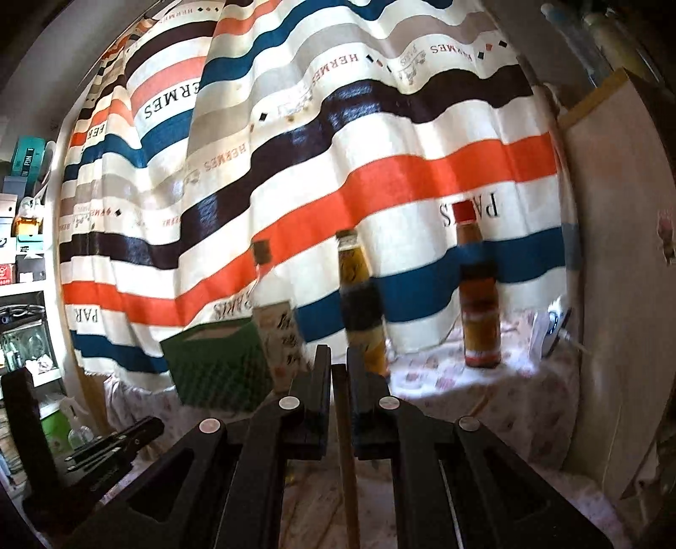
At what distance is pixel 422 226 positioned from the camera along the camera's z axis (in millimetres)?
304

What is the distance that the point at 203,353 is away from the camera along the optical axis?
1.180ft

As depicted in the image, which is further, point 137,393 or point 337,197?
point 137,393

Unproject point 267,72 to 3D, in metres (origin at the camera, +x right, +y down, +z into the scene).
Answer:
(-0.129, -0.387, 0.341)

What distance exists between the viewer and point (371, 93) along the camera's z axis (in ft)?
0.92

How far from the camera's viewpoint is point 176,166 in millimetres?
422

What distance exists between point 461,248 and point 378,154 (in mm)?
181

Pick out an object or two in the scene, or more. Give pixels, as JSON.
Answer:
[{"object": "stick", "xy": [349, 465]}]

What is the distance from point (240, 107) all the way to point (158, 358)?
0.55m

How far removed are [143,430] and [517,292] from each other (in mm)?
466

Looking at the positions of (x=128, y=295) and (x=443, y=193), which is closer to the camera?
(x=443, y=193)

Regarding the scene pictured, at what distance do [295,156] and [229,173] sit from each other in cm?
13.8

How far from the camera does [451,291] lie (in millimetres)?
341

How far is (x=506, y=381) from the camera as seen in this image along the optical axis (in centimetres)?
29.8

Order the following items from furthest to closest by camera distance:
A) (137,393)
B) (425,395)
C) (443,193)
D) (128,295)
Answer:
(137,393) → (128,295) → (443,193) → (425,395)

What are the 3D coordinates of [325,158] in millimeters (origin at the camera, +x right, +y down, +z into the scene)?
(-20, -194, 366)

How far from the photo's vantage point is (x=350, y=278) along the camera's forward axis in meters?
0.36

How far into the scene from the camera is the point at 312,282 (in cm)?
40.2
